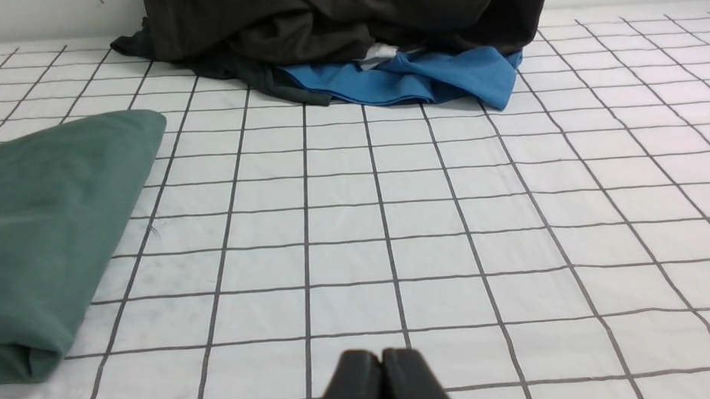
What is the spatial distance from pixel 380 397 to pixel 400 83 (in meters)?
0.518

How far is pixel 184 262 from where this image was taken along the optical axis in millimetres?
397

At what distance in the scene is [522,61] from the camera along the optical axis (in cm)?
66.7

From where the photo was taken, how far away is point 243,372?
1.055ft

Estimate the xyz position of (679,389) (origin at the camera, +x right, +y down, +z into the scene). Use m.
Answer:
(0.147, 0.086, 0.311)

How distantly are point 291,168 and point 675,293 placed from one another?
260mm

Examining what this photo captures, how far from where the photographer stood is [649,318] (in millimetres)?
352

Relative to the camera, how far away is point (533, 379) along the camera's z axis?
1.041ft

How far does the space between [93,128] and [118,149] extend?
0.028 meters

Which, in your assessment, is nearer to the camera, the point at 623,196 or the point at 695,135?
the point at 623,196

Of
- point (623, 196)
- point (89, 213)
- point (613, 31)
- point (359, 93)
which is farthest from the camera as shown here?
point (613, 31)

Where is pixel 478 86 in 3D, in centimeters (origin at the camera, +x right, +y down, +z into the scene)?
(10.4, -9.5, 58.3)

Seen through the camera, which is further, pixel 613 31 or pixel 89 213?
pixel 613 31

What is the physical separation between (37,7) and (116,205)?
412 millimetres

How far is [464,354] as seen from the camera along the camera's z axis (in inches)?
13.05

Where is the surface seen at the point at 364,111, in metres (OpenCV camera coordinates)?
(0.008, -0.073, 0.575)

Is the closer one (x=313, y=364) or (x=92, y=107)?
(x=313, y=364)

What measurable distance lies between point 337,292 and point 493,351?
0.293 feet

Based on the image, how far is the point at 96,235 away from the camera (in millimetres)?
391

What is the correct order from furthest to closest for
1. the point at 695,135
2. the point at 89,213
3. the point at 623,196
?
the point at 695,135 → the point at 623,196 → the point at 89,213

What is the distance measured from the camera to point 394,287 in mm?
376

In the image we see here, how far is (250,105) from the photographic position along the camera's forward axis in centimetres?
58.5

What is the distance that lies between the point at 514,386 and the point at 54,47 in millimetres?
601
